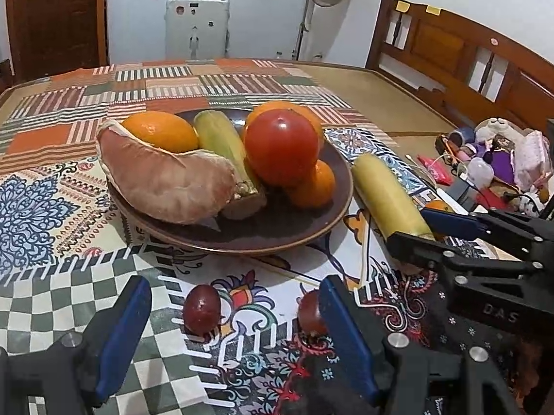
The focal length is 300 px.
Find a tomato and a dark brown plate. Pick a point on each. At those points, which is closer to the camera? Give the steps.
Tomato: pixel (279, 141), depth ~ 16.8 cm
Dark brown plate: pixel (279, 226), depth ~ 19.6 cm
Compare the depths: 16.8 < 19.6
Answer: tomato
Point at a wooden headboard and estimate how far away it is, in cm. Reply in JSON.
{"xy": [444, 42], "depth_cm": 99.4}
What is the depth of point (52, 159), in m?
0.576
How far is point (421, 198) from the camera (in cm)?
26.4
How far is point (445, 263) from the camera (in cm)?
13.5
